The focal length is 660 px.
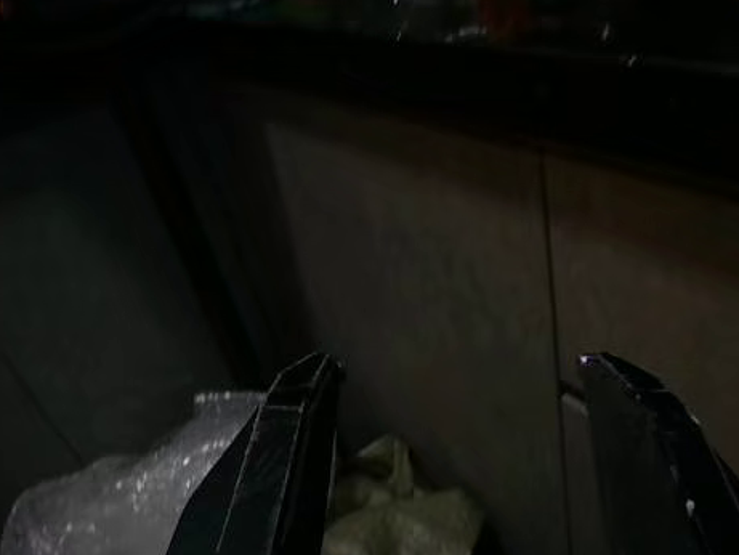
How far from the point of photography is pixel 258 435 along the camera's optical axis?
0.08m

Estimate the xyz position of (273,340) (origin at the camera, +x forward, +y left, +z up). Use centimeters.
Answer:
(87.6, 12.7, -8.4)

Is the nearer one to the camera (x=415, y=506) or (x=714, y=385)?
(x=714, y=385)

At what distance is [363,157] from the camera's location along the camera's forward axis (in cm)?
50.7

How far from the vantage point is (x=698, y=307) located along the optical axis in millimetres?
301

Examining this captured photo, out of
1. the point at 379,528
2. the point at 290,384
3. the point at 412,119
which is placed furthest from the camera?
the point at 379,528

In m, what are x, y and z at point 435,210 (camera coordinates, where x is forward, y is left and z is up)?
(0.457, -0.046, 0.047)

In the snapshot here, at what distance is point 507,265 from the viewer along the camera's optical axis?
0.42 m

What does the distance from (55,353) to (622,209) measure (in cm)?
63.9

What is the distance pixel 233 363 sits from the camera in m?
0.77

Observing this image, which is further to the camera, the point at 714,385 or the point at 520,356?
the point at 520,356

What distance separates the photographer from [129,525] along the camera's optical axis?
2.029ft

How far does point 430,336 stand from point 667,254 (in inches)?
10.70

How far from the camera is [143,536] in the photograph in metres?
0.61

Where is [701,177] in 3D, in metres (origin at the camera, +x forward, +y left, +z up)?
(0.253, -0.133, 0.040)

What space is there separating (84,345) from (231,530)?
0.74 m

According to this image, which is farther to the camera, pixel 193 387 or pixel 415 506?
pixel 193 387

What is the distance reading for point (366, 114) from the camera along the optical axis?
1.553ft

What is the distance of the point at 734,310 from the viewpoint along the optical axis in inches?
11.16

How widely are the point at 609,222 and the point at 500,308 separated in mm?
134

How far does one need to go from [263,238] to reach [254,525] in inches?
29.13

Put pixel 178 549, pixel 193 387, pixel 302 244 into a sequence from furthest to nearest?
pixel 193 387
pixel 302 244
pixel 178 549

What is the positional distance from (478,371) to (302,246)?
27.4 centimetres
